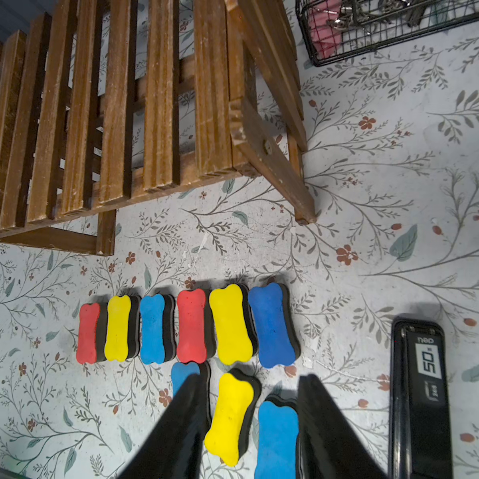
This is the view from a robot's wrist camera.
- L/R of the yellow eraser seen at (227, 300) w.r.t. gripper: left
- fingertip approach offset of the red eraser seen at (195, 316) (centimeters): 16.1
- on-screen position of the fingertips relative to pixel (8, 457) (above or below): above
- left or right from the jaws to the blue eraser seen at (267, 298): right
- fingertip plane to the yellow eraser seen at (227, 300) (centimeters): 16.0
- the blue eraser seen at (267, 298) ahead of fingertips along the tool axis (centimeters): 14.6
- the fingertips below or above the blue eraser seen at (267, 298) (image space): below
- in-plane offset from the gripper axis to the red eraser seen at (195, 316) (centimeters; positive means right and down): [-6.5, 11.6]
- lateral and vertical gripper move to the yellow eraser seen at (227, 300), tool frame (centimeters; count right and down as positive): [-3.0, 9.5]
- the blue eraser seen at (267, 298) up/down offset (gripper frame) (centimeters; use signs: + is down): 8.1
